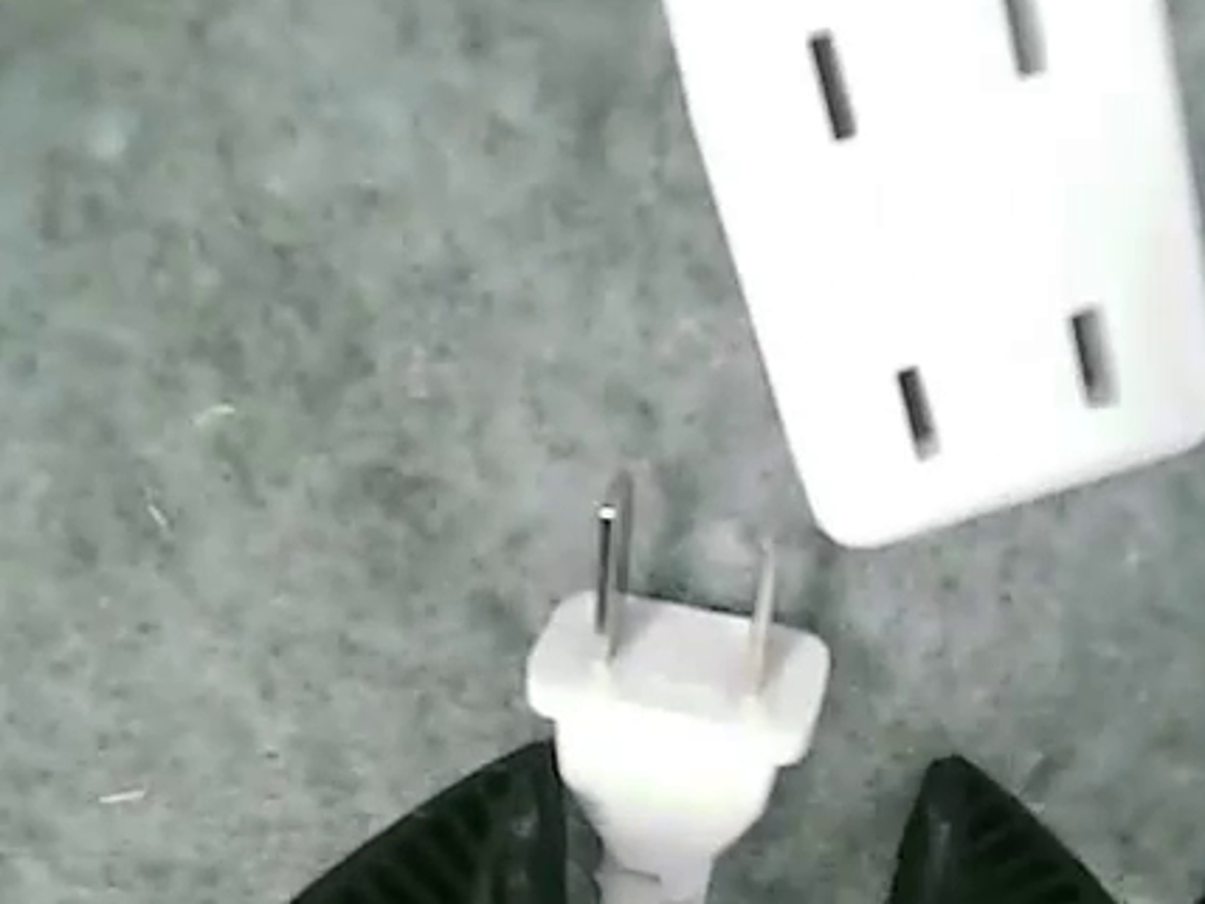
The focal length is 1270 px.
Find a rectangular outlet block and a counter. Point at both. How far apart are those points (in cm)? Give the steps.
Rectangular outlet block: pixel (944, 195), depth ≈ 8.2 cm
Counter: pixel (88, 339), depth ≈ 10.4 cm
Gap across the image ≈ 6.6 cm
Depth gap = 10.4 - 8.2 = 2.2 cm
Total distance = sqrt(gap across the image^2 + depth gap^2) = sqrt(6.6^2 + 2.2^2) = 7.0 cm
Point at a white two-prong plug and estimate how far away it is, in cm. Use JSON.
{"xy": [677, 702], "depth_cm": 10.6}
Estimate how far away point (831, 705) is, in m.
0.120
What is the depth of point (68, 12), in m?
0.094
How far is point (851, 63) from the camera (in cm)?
7.9
